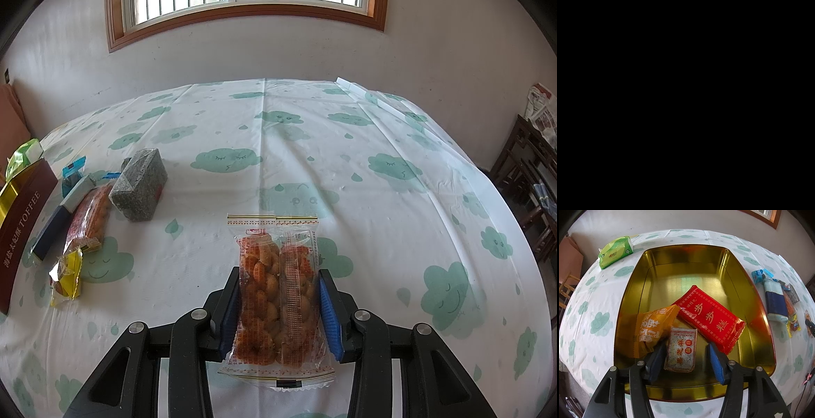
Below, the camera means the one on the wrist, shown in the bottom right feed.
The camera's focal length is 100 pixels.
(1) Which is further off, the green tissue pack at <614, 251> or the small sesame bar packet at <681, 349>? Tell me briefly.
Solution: The green tissue pack sits farther back.
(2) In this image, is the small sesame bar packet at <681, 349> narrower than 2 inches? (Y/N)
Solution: Y
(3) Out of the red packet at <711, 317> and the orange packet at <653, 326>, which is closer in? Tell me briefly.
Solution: Pretty sure it's the orange packet.
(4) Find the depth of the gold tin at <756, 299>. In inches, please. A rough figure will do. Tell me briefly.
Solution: It's roughly 4 inches from the lens.
